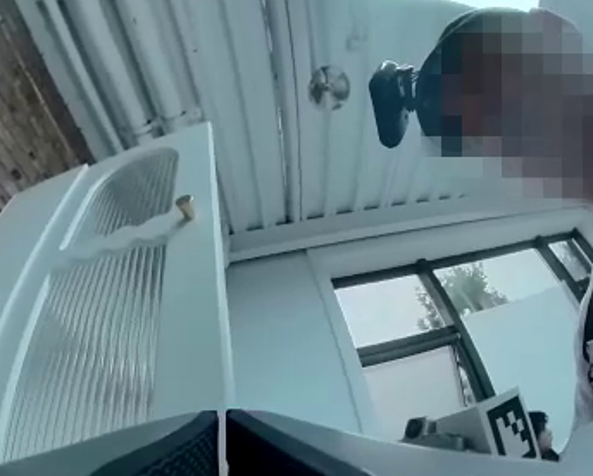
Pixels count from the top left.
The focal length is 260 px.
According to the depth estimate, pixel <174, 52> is 1140 millimetres from the camera.
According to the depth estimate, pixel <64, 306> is 206 millimetres from the camera.
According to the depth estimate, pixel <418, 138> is 1886 millimetres from the camera.
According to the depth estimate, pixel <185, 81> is 1252 millimetres from the camera.
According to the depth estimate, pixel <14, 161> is 490 millimetres from the camera.
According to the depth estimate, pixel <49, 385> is 139 millimetres from the camera.
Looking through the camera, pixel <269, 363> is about 1382 millimetres away.
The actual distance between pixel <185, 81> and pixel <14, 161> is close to 991 millimetres.
